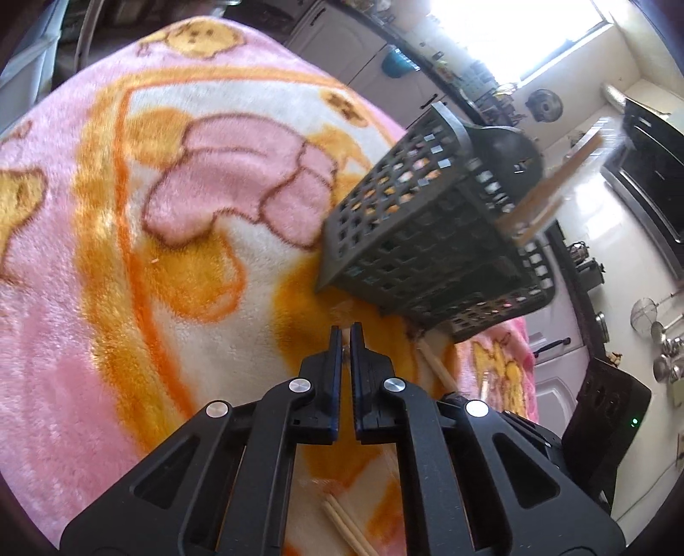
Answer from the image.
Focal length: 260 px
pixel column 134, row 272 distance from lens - 4.0 inches
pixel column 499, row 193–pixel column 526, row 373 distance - 15.0 inches
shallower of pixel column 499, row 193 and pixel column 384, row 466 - pixel column 384, row 466
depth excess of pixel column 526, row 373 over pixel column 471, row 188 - 10.6 inches
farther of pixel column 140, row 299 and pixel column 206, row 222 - pixel column 206, row 222
